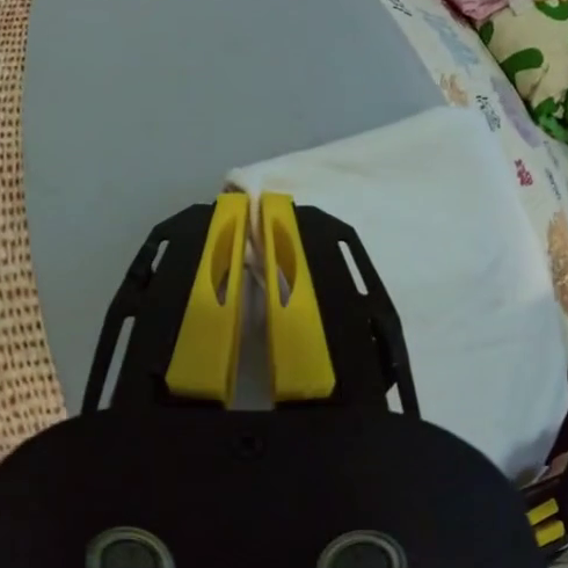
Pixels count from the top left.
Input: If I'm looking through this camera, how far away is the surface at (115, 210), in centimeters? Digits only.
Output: 20.6
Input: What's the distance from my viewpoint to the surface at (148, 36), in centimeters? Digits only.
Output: 22.8
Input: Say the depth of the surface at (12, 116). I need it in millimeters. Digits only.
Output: 172
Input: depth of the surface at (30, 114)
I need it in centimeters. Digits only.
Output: 17.8
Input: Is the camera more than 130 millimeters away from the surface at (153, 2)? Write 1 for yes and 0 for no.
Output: 1
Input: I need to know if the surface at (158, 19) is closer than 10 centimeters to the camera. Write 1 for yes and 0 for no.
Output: 0
